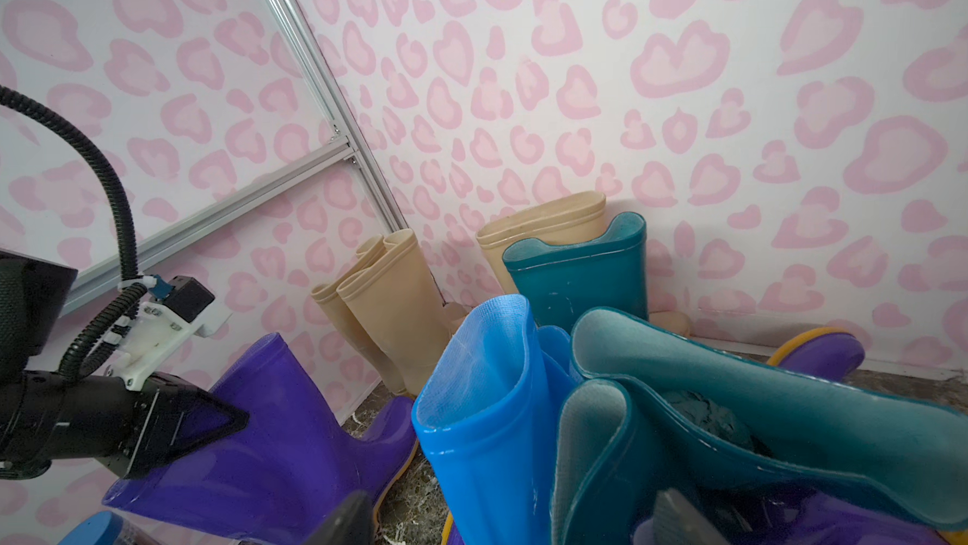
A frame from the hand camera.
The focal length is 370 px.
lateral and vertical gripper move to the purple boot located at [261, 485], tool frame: Left: 0.265 m, down: 0.247 m.
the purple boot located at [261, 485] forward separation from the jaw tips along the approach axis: 0.200 m.
